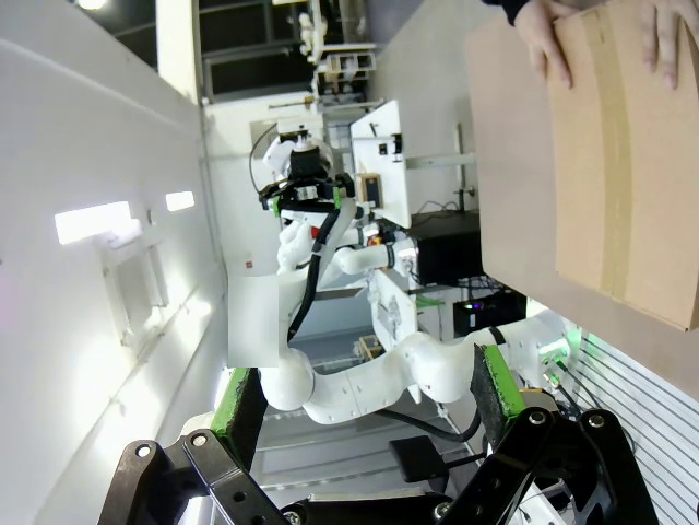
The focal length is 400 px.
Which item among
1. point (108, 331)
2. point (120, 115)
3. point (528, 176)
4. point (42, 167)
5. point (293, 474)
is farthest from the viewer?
point (293, 474)

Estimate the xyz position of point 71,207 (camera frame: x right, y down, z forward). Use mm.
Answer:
(-1770, -401, 2073)

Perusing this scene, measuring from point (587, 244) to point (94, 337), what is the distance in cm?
264.2

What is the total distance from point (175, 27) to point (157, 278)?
3.273m

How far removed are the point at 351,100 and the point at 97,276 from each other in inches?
163.10

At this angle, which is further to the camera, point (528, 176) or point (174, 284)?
point (174, 284)

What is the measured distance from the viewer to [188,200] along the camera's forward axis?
13.691ft

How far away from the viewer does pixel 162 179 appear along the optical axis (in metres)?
3.543

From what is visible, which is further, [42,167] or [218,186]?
[218,186]

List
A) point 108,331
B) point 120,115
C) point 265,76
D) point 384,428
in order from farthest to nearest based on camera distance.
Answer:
point 265,76
point 384,428
point 120,115
point 108,331

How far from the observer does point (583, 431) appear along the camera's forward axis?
84 mm

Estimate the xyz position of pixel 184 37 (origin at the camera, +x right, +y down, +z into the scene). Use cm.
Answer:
(-209.4, -292.5, 411.1)

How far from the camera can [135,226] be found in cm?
295.4

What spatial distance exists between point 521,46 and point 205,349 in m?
4.213

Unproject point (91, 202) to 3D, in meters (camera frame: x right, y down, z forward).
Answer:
(-1.780, -0.464, 2.307)

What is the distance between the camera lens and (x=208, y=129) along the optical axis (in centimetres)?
493.5

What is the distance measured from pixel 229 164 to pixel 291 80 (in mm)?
1426

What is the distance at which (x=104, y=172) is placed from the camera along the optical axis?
2.494 meters

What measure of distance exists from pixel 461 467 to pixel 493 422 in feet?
10.872

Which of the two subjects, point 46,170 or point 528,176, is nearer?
point 528,176

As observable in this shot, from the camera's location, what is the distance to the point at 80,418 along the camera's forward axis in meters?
1.842

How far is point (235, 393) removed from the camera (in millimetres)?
121

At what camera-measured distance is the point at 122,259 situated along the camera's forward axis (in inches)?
106.31
